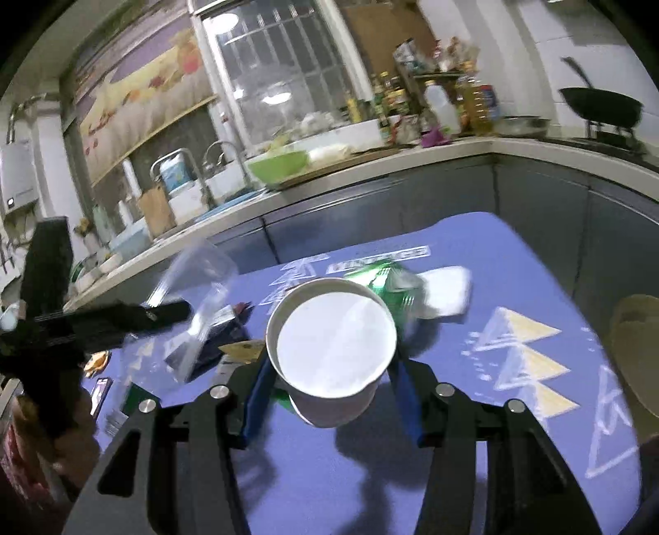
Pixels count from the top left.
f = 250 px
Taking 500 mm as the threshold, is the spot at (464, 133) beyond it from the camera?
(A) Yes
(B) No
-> (A) Yes
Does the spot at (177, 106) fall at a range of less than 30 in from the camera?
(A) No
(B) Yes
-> (A) No
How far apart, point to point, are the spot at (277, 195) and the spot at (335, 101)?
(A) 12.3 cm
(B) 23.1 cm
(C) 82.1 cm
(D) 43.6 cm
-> (C) 82.1 cm
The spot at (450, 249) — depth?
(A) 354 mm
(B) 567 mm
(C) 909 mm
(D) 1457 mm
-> (A) 354 mm
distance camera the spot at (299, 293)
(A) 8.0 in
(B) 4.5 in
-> (B) 4.5 in
